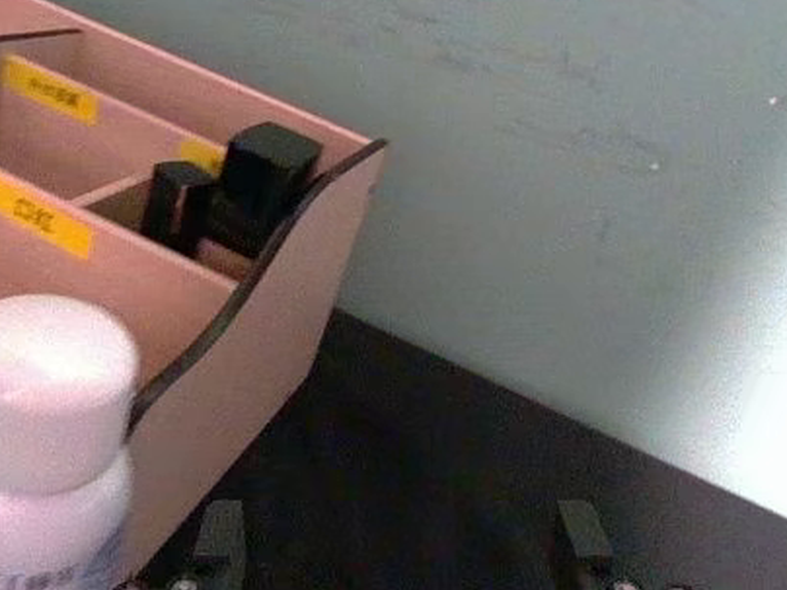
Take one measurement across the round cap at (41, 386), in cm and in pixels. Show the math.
Real size ≈ 3.9 cm
Opposite edges: (36, 493), (46, 297)
Apparent size = sqrt((46 - 36)^2 + (493 - 297)^2) = 196 px
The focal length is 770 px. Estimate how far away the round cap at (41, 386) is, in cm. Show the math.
Distance from the camera = focal length * real size / apparent size = 770 * 3.9 / 196 = 15.3 cm
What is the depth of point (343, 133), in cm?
35.3
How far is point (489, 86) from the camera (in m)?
0.42
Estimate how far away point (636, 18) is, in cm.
38.4
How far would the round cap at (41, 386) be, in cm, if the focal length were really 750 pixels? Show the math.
Distance from the camera = focal length * real size / apparent size = 750 * 3.9 / 196 = 14.9 cm
